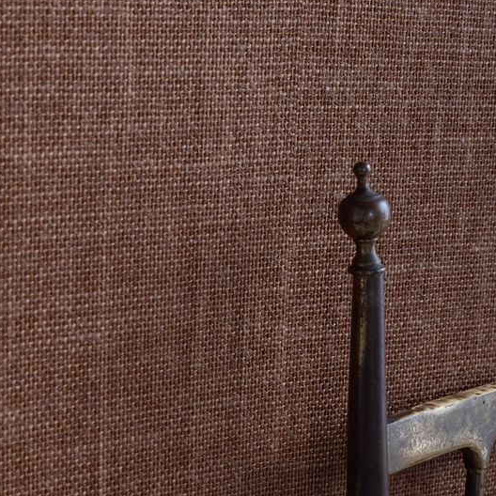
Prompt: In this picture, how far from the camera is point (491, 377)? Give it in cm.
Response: 84.6 centimetres

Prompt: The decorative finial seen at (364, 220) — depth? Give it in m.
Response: 0.715 metres

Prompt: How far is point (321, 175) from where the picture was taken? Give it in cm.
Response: 76.0 centimetres

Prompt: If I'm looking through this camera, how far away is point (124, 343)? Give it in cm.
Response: 71.6 centimetres

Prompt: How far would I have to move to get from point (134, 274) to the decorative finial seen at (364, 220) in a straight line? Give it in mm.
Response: 88 millimetres

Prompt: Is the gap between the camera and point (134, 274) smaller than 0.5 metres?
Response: no

